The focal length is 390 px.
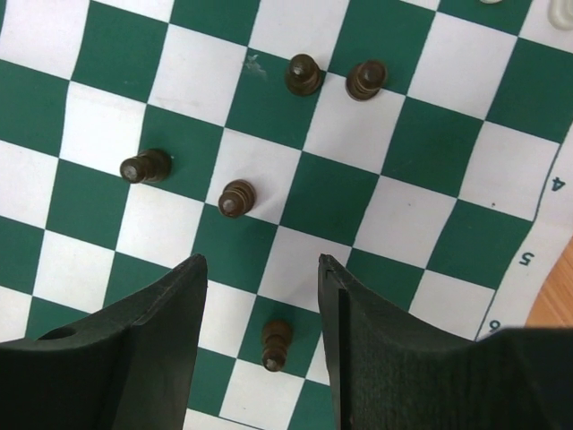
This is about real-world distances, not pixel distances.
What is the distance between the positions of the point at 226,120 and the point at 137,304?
0.349ft

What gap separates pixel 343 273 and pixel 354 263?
2.73 inches

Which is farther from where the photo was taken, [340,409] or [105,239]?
[105,239]

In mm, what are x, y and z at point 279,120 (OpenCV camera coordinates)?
(-3, -43, 175)

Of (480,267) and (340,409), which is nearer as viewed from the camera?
(340,409)

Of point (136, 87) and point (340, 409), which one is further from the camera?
point (136, 87)

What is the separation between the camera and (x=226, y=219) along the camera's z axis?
185mm

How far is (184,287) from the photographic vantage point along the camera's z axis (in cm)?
11.1

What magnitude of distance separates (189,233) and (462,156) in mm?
133

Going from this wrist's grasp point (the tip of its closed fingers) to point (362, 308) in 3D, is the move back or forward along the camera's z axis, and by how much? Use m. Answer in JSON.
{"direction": "back", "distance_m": 0.060}

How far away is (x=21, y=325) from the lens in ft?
0.652

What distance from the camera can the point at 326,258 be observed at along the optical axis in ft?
0.490

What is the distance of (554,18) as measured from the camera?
0.164m

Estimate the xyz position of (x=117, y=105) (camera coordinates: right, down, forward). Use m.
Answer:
(-0.078, -0.051, 0.176)

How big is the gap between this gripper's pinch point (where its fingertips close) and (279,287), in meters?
0.045

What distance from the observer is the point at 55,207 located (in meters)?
0.186

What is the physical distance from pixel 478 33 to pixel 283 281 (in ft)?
0.465

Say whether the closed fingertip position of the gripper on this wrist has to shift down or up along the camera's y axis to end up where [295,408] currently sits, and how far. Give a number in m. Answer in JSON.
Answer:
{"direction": "down", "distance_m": 0.084}

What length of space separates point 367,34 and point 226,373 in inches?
7.00

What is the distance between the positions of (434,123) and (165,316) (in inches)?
5.60

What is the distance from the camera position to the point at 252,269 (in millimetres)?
189

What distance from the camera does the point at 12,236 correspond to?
190 mm

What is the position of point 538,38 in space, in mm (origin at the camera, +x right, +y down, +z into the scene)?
(108, -76, 167)

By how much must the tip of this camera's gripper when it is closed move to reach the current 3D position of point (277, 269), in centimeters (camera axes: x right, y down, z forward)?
(0.5, 0.8, 4.0)

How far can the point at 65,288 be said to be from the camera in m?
0.194
